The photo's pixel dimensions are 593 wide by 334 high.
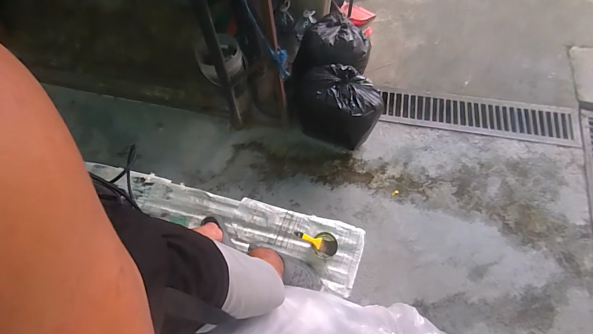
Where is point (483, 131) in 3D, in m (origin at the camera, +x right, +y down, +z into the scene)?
(1.293, -0.246, 2.086)

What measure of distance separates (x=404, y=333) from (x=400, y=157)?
1435 millimetres

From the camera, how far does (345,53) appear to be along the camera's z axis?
192.0 cm

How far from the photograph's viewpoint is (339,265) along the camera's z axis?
116.8cm

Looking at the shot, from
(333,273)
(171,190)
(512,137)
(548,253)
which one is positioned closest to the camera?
(333,273)

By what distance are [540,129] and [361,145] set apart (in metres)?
1.255

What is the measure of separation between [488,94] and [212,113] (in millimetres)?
2039

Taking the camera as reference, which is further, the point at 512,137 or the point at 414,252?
the point at 512,137

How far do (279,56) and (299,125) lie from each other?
66.4 centimetres

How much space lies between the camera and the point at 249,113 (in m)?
2.221

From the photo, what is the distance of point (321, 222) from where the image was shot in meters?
1.229

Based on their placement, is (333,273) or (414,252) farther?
(414,252)

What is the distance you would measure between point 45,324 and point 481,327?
6.715 ft

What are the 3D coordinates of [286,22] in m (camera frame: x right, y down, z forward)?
(-0.076, -1.052, 2.202)

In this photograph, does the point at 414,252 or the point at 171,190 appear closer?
the point at 171,190

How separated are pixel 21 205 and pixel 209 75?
2.058 m

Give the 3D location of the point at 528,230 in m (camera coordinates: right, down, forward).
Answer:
(1.404, 0.384, 1.824)

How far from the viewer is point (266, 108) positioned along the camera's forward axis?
2.149m

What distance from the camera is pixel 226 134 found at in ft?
7.285

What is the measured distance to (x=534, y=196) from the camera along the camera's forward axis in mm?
1893

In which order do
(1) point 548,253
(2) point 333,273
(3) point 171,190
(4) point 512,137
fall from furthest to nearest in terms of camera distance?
(4) point 512,137 → (1) point 548,253 → (3) point 171,190 → (2) point 333,273

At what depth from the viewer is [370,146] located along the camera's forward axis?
2.075 meters

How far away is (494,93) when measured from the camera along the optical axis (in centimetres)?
220.5
